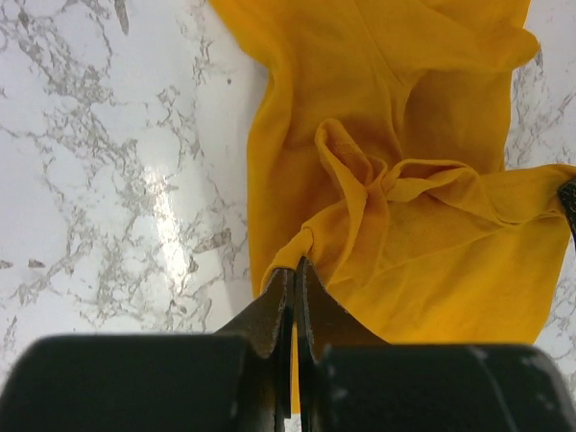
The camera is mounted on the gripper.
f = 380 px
> Is pixel (134, 341) set back farther from the camera than the mustard-yellow t-shirt at (400, 134)?
No
> Would you say the table at (103, 182) sits under 300 millimeters away from the camera?
Yes
> I want to know how far pixel (74, 64) is from the camera. Measure in mm. Just the number.
206
> Please compute the straight-line distance between the table at (103, 182) and pixel (74, 64). Measure in mm. Just the number.
65
> Is pixel (430, 11) in excess of 90 millimeters from the lens?
Yes
> the depth at pixel (243, 11) (mm)? Just the number.
199
